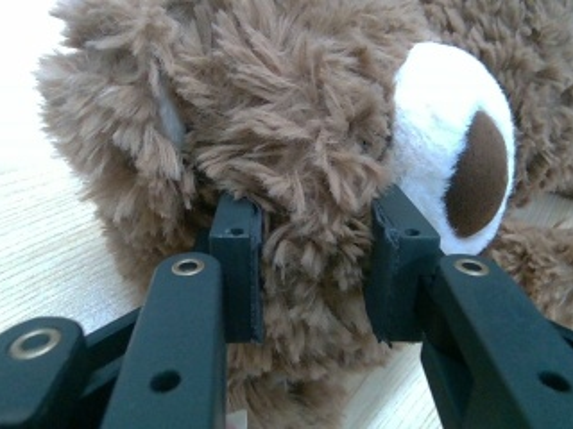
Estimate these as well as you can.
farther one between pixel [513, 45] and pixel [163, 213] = pixel [513, 45]
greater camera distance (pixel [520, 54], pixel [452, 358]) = pixel [520, 54]
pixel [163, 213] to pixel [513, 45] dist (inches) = 5
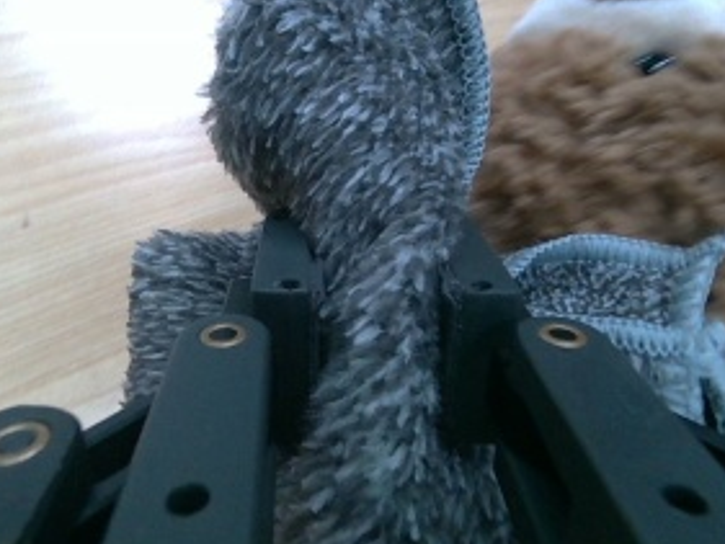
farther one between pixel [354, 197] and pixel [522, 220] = pixel [522, 220]
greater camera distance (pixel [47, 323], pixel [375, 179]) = pixel [47, 323]
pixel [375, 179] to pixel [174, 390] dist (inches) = 2
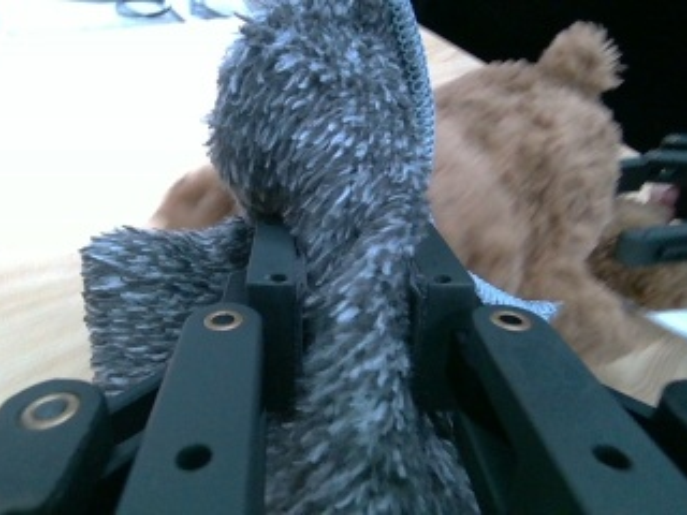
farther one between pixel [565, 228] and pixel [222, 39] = pixel [222, 39]
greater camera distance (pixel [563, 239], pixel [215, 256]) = pixel [563, 239]
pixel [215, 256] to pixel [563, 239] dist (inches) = 7
